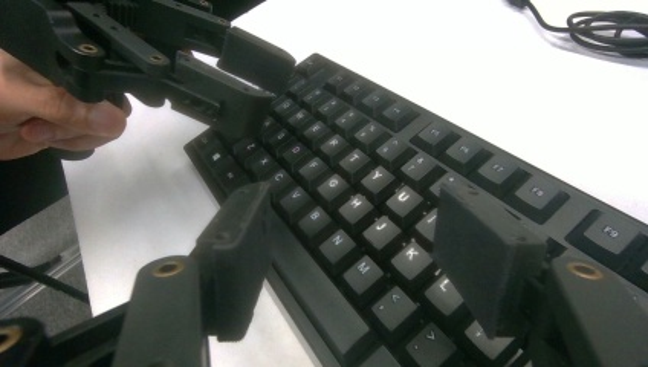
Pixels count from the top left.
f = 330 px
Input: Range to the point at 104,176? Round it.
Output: approximately 0.27 m
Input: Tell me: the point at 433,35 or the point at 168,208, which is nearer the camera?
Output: the point at 168,208
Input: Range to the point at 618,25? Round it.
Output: approximately 0.21 m
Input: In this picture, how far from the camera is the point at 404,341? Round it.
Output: approximately 0.13 m
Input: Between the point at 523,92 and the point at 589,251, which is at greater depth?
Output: the point at 523,92
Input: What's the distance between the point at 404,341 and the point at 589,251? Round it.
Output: approximately 0.08 m
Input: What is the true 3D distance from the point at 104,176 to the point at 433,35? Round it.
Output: approximately 0.29 m
